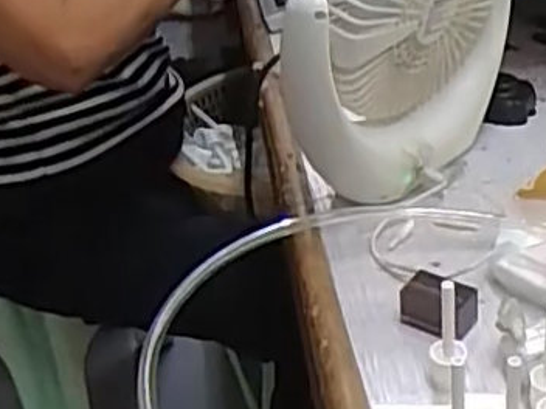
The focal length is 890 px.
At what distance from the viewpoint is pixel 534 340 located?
444mm

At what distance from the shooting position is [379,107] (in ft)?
1.928

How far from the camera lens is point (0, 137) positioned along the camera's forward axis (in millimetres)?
913

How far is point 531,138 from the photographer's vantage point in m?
0.674

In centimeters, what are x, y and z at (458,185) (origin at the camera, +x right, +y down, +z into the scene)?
(13.2, -1.4, 62.4)

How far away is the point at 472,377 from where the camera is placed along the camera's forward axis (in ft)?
1.506

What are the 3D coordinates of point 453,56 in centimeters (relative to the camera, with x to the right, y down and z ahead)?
(12.8, -10.5, 61.8)

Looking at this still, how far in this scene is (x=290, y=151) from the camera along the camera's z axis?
2.191ft

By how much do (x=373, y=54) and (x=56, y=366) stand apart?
72.3 cm

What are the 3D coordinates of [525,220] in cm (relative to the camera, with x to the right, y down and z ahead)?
(15.7, 1.1, 54.1)

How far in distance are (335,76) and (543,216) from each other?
156 mm

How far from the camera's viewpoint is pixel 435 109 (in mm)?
624

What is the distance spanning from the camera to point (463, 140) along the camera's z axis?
0.628 m

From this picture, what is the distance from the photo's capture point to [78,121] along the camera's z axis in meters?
0.922

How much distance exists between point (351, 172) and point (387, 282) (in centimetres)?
9.1

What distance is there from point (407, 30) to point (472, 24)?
0.294ft

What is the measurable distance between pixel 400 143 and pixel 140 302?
0.448 m

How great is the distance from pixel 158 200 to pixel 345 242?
44.7 cm
